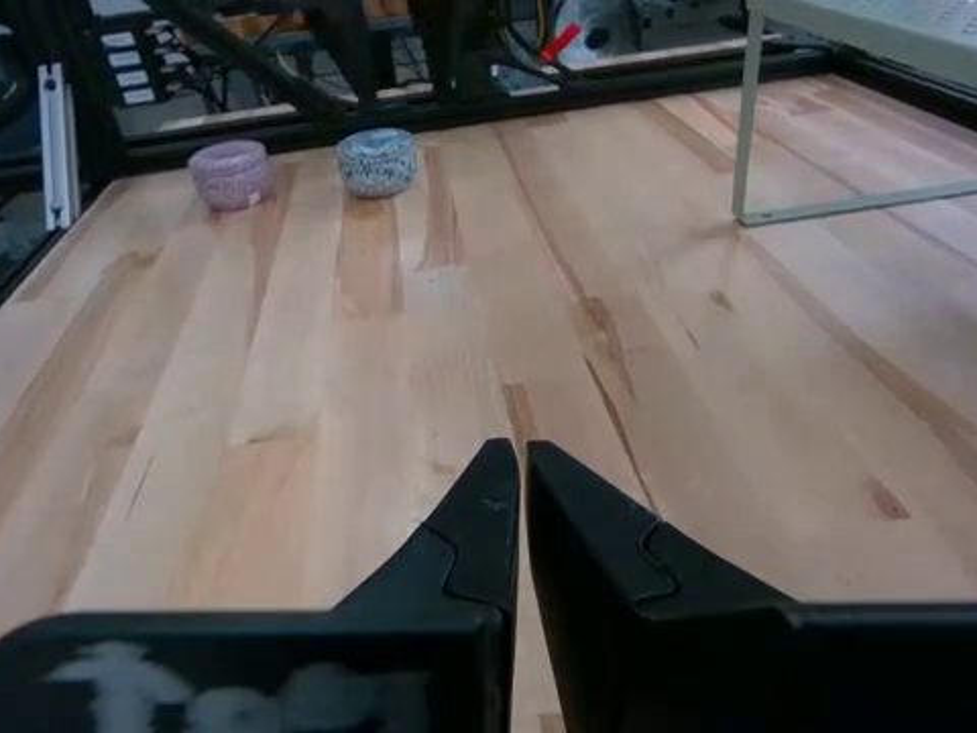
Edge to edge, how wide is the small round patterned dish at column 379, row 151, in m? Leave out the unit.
0.058
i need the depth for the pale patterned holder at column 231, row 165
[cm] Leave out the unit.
51.7
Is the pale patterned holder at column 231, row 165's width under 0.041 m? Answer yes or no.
No
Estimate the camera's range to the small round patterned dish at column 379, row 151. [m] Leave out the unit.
0.502
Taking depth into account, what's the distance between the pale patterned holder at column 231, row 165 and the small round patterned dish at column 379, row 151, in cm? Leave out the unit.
12.0
